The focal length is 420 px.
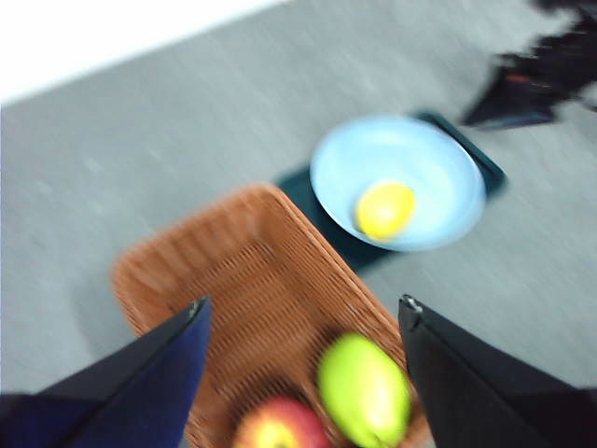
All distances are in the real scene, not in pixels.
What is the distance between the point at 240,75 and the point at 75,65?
9.79 inches

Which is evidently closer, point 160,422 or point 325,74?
point 160,422

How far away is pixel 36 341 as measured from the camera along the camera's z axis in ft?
1.44

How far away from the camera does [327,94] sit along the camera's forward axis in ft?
2.11

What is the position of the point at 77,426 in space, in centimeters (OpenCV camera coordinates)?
(-3.6, 3.2, 6.7)

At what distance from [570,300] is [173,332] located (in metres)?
0.47

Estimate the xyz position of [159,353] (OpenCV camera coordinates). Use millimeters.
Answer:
(-32, 28, 94)

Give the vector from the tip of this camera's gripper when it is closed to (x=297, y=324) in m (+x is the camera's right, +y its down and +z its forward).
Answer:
(-0.009, 0.076, 0.305)

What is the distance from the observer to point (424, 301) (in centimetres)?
45.7

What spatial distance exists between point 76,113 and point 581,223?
69.6cm

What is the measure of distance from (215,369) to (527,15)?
2.532 ft

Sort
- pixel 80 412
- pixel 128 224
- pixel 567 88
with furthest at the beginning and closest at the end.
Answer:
pixel 128 224
pixel 567 88
pixel 80 412

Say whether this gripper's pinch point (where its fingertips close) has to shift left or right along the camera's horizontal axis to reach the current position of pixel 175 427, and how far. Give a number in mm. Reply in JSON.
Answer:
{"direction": "left", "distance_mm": 32}

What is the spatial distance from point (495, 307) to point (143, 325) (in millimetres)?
354

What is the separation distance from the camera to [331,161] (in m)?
0.56

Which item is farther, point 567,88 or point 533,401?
point 567,88

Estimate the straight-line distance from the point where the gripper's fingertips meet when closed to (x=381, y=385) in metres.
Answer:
0.23

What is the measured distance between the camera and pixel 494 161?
565 millimetres

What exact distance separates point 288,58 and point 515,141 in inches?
14.45

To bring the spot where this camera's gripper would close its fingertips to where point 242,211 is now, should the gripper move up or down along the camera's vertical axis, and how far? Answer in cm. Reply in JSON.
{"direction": "up", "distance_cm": 4.2}

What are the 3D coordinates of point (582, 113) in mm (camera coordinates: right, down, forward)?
(399, -160, 613)

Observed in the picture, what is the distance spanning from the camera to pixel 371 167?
22.08 inches

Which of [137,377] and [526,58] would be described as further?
[526,58]

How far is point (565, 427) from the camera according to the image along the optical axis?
6.2 centimetres

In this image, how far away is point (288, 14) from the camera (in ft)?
2.48

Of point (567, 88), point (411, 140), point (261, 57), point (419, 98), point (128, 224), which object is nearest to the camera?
point (567, 88)

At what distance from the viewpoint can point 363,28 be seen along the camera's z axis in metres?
0.73
